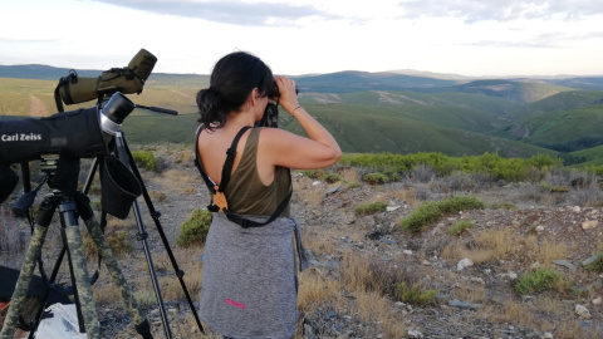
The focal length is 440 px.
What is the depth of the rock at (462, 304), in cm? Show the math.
Edges: (447, 301), (480, 307)
True size ≈ 36.4 cm
Size in pixels = √((480 − 447)² + (307 − 301)²) = 34 px
Distance from the camera = focal length × true size / size in pixels = 440 × 36.4 / 34 = 471.1 cm
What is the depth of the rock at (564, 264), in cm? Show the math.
Edges: (553, 260), (576, 269)
True size ≈ 32.6 cm
Size in pixels = √((576 − 553)² + (269 − 260)²) = 25 px
Distance from the camera = focal length × true size / size in pixels = 440 × 32.6 / 25 = 573.8 cm
